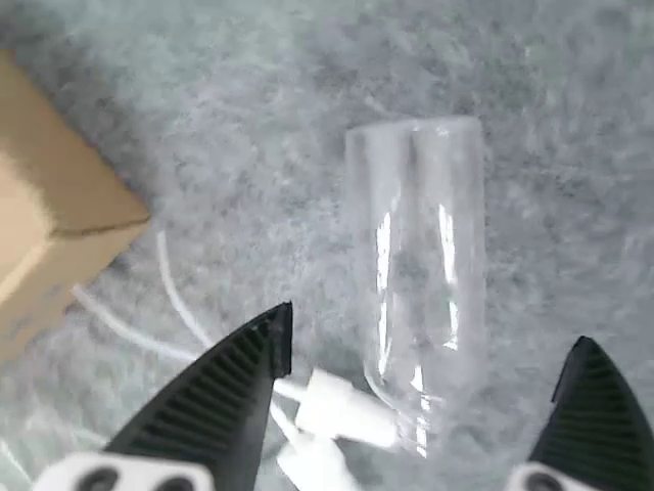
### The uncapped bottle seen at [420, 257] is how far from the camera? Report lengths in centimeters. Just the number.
18

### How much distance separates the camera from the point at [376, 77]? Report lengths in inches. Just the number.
7

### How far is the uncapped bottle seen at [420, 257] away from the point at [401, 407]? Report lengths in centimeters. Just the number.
6

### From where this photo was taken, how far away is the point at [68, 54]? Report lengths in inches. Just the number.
8

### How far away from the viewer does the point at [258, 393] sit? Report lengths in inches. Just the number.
4

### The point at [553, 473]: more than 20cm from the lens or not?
No

